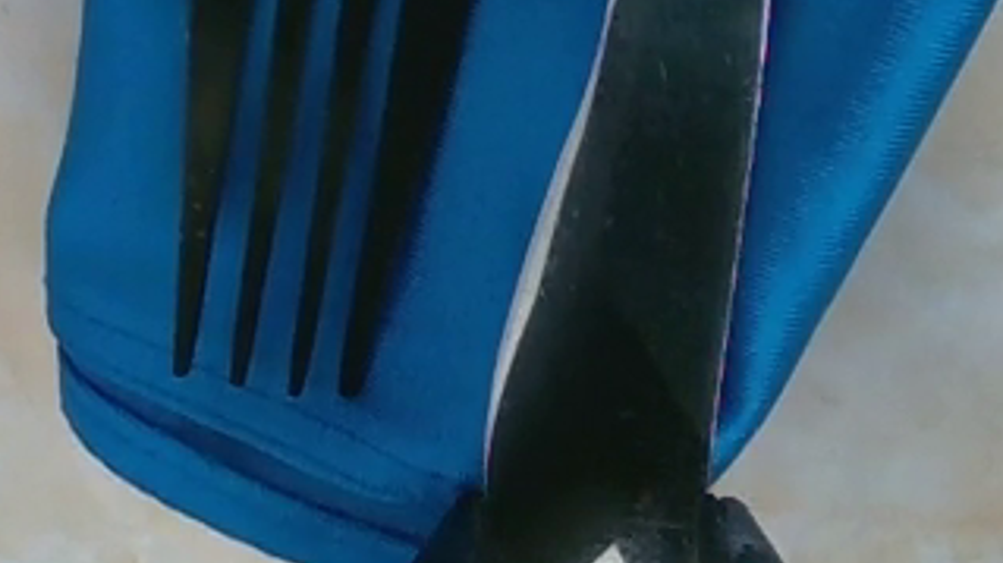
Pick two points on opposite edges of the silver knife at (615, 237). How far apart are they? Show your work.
True size ~ 1.8 cm
Opposite edges: (538, 228), (737, 253)
Apparent size = sqrt((737 - 538)**2 + (253 - 228)**2) = 201 px
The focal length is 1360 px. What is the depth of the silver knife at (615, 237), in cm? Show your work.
Distance = focal length * true size / apparent size = 1360 * 1.8 / 201 = 12.2 cm
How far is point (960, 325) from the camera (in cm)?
15.3
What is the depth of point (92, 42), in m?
0.15
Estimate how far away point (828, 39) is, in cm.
12.4
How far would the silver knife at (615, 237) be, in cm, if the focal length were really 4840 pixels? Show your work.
Distance = focal length * true size / apparent size = 4840 * 1.8 / 201 = 43.3 cm
